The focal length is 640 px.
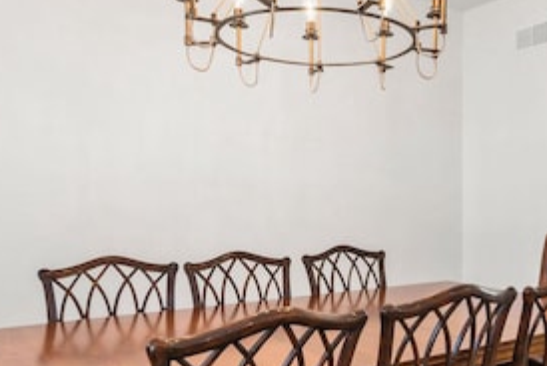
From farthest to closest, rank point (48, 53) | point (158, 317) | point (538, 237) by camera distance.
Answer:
point (538, 237), point (48, 53), point (158, 317)

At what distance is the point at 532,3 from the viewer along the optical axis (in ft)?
13.9

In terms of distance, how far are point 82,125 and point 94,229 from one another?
0.54 meters

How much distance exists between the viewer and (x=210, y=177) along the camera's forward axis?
12.6 feet

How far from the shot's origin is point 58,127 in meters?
3.46

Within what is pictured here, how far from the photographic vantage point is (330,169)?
4.22m

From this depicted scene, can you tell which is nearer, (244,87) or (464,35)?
(244,87)

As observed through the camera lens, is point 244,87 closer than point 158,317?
No

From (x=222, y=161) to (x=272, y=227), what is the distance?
0.51 metres

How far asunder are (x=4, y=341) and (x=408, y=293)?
164 centimetres

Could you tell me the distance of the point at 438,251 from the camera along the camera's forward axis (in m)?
4.68

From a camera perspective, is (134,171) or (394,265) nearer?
(134,171)

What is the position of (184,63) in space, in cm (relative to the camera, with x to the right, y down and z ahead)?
(-47, -67, 376)

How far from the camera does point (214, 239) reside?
3.81 m

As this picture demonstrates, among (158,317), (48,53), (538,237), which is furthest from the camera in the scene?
(538,237)

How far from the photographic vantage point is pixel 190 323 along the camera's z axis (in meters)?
2.35

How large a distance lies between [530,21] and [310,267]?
8.29ft

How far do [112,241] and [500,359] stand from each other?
7.37 ft

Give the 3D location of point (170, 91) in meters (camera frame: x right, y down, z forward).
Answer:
(-0.54, -0.51, 3.73)

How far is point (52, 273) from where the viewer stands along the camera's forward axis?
8.44 ft

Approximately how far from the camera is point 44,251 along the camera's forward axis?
11.2 ft

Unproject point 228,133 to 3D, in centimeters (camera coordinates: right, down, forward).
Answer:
(-24, -29, 390)

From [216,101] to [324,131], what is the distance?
76cm
